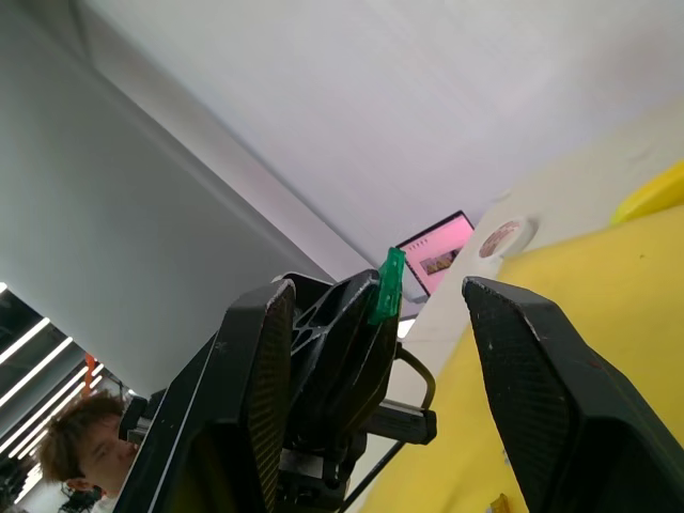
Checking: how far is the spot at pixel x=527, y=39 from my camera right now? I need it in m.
Around 0.729 meters.
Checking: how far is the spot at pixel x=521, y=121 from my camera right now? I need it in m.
Around 0.843 meters.
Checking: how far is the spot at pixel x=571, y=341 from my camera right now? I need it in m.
Around 0.068 meters.
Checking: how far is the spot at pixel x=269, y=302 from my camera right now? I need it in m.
Around 0.079 meters.
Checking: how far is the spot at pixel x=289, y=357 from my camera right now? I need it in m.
Around 0.102 meters.
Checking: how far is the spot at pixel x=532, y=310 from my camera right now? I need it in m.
Around 0.075 meters.
